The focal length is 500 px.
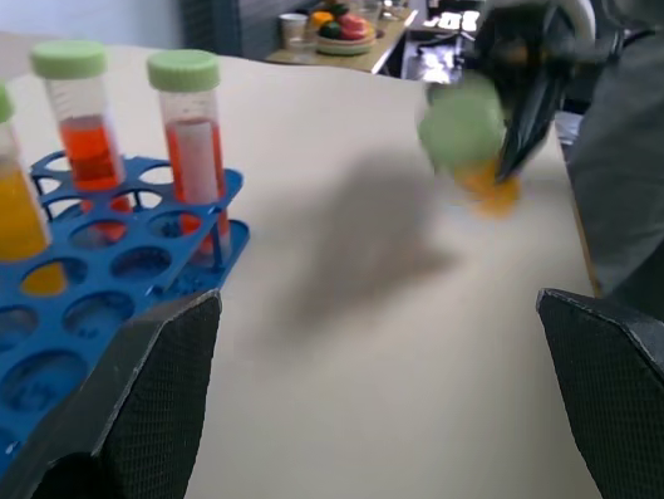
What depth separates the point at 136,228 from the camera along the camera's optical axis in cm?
24.7

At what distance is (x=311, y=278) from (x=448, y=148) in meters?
0.11

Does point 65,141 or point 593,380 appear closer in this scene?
point 593,380

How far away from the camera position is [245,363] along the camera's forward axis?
9.53 inches

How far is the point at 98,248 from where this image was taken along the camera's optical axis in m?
0.25

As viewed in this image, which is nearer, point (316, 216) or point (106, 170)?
point (106, 170)

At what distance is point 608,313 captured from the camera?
0.257 feet

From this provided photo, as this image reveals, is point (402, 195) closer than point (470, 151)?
No

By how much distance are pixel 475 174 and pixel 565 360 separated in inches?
8.28

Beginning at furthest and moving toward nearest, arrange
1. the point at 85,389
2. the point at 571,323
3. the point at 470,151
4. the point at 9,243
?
the point at 470,151 → the point at 9,243 → the point at 571,323 → the point at 85,389

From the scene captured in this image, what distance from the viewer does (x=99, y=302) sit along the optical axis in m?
0.21

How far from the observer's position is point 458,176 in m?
0.29

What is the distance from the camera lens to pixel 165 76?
0.765ft

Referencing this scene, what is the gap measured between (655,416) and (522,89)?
24.7 cm

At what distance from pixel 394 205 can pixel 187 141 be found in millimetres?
169

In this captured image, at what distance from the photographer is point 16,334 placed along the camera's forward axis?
0.20m

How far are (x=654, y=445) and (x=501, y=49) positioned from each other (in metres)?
0.25

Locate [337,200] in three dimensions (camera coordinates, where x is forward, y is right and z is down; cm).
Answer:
(37.0, 0.4, -3.6)

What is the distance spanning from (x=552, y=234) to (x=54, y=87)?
1.058 feet

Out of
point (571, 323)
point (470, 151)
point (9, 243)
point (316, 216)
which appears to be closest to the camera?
point (571, 323)

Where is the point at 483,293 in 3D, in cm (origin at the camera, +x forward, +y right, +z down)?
(29.4, 9.1, 2.6)

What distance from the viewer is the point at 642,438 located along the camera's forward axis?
0.07 m

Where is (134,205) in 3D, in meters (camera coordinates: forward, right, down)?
(0.310, -0.123, -0.028)
